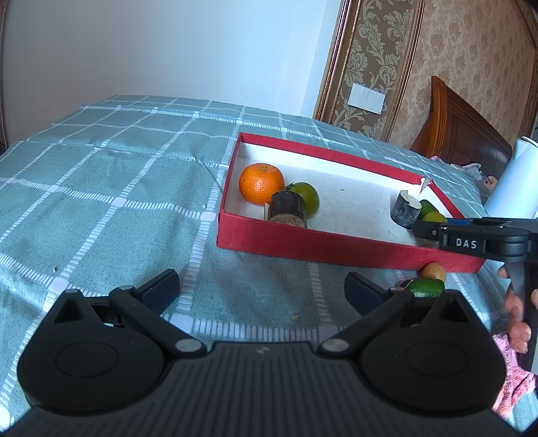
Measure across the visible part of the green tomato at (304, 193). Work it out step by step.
Physical size ≈ 3.3 cm
Edges: (298, 182), (316, 211)
Size in the image = √((316 − 298)² + (211 − 182)²) = 34 px
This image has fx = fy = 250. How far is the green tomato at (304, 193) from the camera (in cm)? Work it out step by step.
Distance = focal length × physical size / size in the image = 250 × 3.3 / 34 = 24.3 cm
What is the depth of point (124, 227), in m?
0.182
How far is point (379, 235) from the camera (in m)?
0.247
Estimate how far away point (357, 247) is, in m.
0.184
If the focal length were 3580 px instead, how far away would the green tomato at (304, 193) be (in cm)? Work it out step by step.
Distance = focal length × physical size / size in the image = 3580 × 3.3 / 34 = 347.5 cm
